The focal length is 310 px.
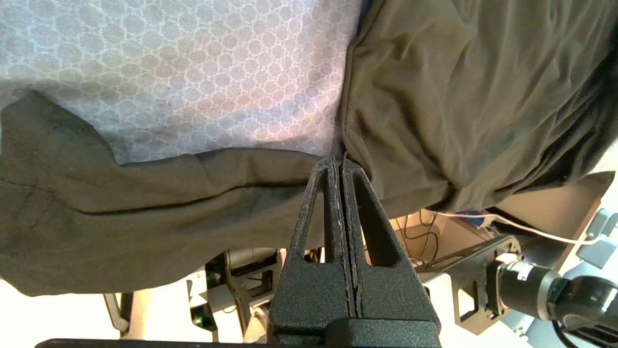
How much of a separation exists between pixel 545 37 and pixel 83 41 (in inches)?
13.01

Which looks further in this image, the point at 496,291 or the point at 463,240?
the point at 463,240

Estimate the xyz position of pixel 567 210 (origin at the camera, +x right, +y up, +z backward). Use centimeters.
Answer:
(82.8, -10.0, -99.6)

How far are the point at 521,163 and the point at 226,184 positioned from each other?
368 mm

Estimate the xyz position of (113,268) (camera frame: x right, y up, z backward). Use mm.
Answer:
(-105, -47, -168)

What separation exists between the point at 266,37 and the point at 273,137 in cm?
5.3

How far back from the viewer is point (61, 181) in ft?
0.389

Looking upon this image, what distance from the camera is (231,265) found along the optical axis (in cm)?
71.5

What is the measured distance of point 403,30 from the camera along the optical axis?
18.0 cm

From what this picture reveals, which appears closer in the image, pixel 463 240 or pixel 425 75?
pixel 425 75

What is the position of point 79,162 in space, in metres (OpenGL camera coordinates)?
(-0.084, 0.006, -0.115)

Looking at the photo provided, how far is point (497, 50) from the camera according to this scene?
0.790 feet

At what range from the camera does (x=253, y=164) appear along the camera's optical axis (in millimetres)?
176

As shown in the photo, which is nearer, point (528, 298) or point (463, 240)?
point (528, 298)

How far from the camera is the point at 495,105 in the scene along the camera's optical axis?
28.5cm

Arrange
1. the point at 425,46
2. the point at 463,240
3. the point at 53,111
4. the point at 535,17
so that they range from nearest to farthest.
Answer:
1. the point at 53,111
2. the point at 425,46
3. the point at 535,17
4. the point at 463,240

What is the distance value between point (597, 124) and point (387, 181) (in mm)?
354

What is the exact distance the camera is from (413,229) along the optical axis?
128.1cm

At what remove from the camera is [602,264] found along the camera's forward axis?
962mm

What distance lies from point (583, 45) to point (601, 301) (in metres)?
0.325

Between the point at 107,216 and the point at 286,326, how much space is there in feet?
0.348

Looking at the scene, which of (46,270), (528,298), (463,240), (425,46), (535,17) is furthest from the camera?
(463,240)

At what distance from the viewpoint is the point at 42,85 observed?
11.3cm
